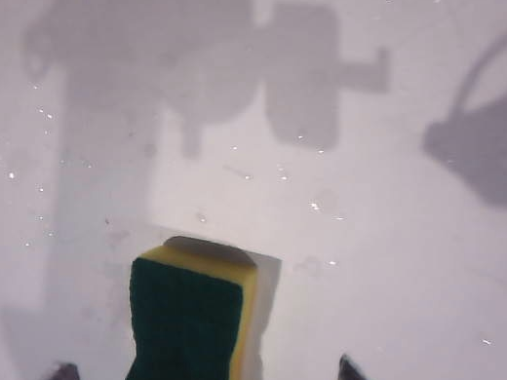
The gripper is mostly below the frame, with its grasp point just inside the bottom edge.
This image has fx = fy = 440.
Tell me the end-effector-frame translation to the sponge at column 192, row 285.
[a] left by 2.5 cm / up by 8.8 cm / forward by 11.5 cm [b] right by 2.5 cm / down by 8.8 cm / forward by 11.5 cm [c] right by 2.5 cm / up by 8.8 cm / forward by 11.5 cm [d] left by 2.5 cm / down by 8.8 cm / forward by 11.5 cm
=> [d] left by 2.5 cm / down by 8.8 cm / forward by 11.5 cm
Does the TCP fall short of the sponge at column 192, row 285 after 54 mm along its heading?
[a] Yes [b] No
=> [a] Yes
